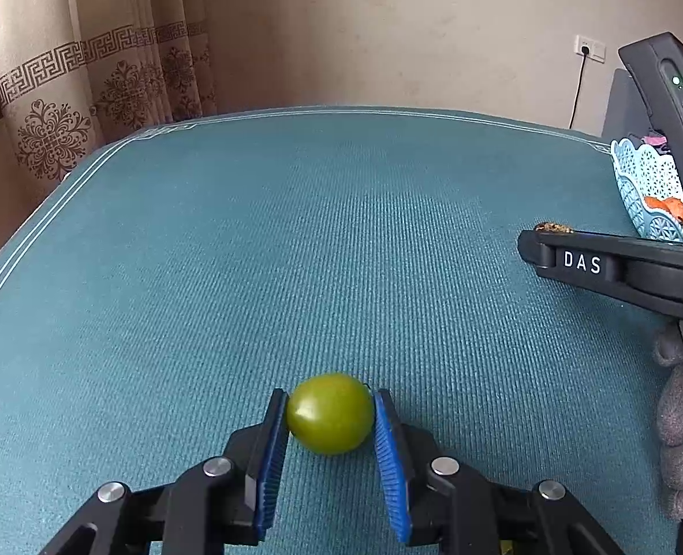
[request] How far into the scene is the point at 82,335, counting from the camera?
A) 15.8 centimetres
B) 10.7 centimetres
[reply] A) 15.8 centimetres
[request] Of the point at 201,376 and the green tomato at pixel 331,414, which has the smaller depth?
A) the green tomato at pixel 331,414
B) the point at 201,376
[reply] A) the green tomato at pixel 331,414
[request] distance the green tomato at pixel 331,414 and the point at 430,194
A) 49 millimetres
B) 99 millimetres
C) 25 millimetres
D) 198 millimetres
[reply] D) 198 millimetres
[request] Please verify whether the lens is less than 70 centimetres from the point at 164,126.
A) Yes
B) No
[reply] A) Yes
